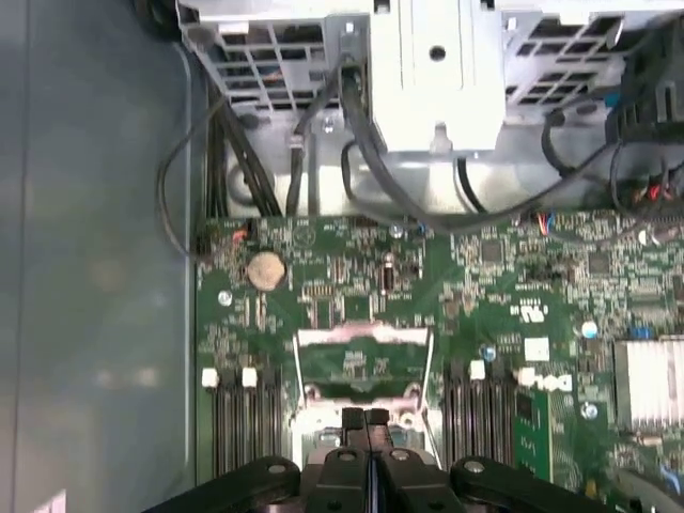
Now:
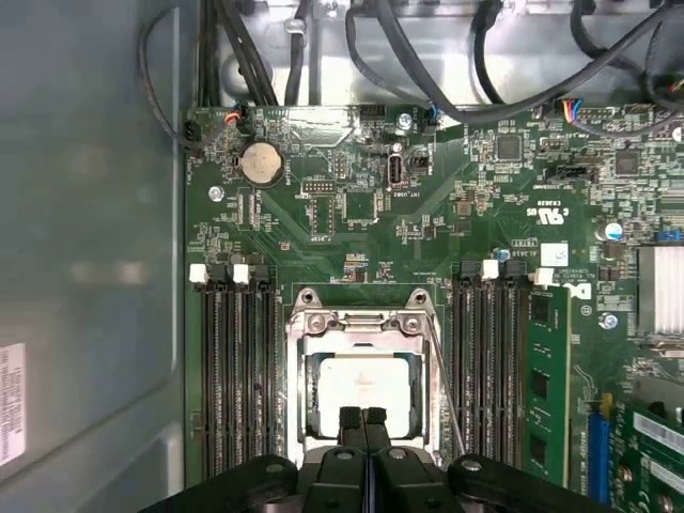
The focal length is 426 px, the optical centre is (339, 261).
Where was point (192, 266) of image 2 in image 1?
[204, 371]
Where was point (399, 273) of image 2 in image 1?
[394, 369]
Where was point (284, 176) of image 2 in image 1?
[287, 282]
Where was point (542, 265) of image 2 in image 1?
[526, 360]
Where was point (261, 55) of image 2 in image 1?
[264, 166]
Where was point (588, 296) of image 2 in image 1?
[569, 387]
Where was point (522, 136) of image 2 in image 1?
[503, 241]
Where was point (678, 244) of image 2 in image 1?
[649, 339]
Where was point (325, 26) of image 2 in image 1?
[322, 139]
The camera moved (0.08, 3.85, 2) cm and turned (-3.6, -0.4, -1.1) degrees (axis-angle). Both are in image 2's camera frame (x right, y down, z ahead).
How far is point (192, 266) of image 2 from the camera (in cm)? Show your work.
In image 1: (204, 371)
Lens distortion: small
Corrected for the turn = (204, 371) rotated by (3.6, 0.4, 1.1) degrees = (207, 340)
Shift in y = 340 - 266 = 74 px
Pixels from centre = 340 - 261 = 79 px
Depth = (focal length * move down - pixels from centre * move ahead) / shift = (426 * 3.85 - 79 * 2) / 74 = (1640.1 - 158) / 74 = 1482.1 / 74 = 20.0 cm
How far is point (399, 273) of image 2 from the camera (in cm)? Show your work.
In image 1: (394, 369)
Lens distortion: small
Corrected for the turn = (394, 369) rotated by (3.6, 0.4, 1.1) degrees = (394, 342)
Shift in y = 342 - 273 = 69 px
Pixels from centre = 342 - 261 = 81 px
Depth = (focal length * move down - pixels from centre * move ahead) / shift = (426 * 3.85 - 81 * 2) / 69 = (1640.1 - 162) / 69 = 1478.1 / 69 = 21.4 cm
